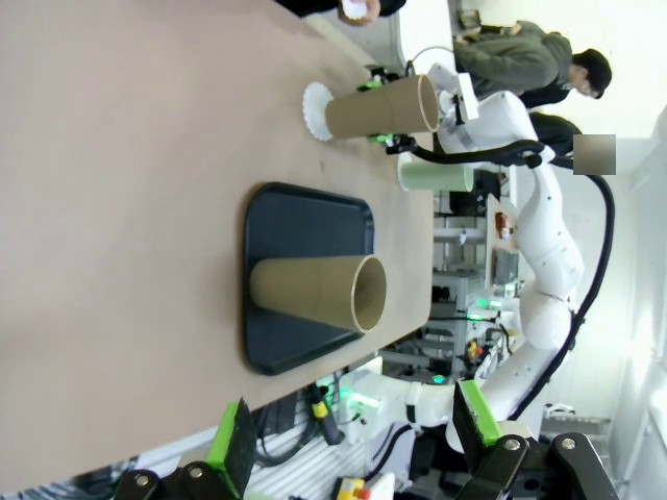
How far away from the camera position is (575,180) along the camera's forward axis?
3.882 m

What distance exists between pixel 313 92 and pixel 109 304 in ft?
1.441

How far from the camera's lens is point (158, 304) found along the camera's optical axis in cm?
36.3

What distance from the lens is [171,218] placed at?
0.373 m

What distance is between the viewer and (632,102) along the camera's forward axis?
2481mm

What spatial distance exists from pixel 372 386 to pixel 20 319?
0.870 meters

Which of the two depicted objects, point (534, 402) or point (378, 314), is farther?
point (534, 402)

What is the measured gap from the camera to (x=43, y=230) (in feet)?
0.836

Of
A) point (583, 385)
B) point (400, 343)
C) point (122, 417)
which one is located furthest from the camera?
point (583, 385)

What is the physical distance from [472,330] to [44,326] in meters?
2.218

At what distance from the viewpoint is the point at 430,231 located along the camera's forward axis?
1.067 metres

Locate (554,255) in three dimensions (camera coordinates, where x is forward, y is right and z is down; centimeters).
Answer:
(60.1, 39.5, -0.1)

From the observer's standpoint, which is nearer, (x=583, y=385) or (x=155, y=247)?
(x=155, y=247)

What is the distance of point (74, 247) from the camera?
0.928 ft

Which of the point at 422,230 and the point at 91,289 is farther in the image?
the point at 422,230

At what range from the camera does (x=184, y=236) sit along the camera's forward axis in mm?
390

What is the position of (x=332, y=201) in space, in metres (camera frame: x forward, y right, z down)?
(0.620, -0.003, -0.090)

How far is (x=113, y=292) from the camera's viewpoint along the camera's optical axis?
1.041 feet

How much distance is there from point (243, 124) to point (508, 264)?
2092mm

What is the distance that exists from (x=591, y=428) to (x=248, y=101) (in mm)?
5034

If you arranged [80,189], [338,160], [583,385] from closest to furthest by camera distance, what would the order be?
[80,189] < [338,160] < [583,385]

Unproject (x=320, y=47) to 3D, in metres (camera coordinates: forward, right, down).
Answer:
(0.582, -0.024, -0.357)

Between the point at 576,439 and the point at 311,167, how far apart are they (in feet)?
1.773
